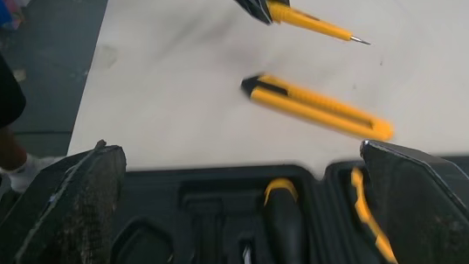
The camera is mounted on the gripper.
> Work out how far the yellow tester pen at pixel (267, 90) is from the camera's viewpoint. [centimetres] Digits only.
33.0
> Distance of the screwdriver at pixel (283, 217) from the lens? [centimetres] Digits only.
22.7
